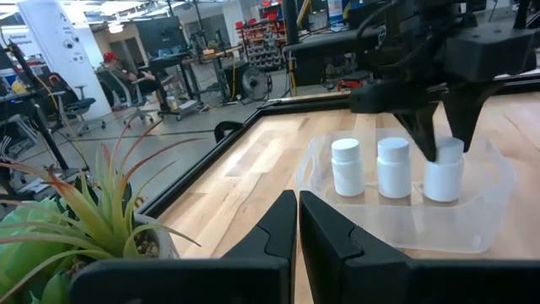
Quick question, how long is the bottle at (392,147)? 7.4 centimeters
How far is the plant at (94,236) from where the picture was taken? 13.7 centimeters
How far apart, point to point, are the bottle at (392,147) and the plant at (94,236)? 30.2 centimeters
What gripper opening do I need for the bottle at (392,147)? 3.8 centimeters
